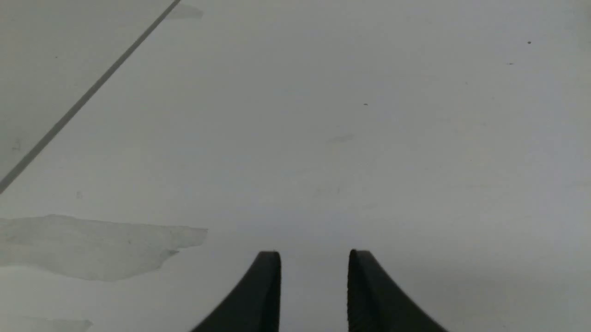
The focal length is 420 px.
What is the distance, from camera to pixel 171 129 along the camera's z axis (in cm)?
34.2

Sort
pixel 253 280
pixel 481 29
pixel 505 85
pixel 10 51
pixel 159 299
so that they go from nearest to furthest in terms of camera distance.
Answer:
pixel 253 280 < pixel 159 299 < pixel 505 85 < pixel 481 29 < pixel 10 51

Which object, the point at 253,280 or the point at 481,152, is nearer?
the point at 253,280

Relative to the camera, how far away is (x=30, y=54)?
18.34 inches

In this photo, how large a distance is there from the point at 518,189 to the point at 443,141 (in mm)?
61

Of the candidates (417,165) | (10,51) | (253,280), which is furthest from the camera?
(10,51)

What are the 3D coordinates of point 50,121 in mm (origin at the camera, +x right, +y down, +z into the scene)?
(-216, -44, 367)

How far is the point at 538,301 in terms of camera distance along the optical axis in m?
0.21

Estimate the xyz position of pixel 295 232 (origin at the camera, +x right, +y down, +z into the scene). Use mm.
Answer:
(-2, 38, 257)

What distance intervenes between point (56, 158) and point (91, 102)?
75 mm

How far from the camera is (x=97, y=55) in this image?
1.470 ft

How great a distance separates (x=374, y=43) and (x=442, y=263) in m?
0.26

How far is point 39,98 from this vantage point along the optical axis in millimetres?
397

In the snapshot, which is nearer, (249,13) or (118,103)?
(118,103)

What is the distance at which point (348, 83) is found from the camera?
36.9 centimetres

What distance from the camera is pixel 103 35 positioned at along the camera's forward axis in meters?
0.48

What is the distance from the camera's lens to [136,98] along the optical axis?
0.38m

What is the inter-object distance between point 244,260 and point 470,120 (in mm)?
200

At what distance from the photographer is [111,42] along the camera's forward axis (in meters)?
0.47

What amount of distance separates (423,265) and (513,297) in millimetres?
46

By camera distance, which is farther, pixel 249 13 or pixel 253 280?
pixel 249 13

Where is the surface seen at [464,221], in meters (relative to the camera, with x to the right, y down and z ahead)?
(0.100, 0.030, 0.251)

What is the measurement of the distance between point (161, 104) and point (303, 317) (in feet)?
0.78
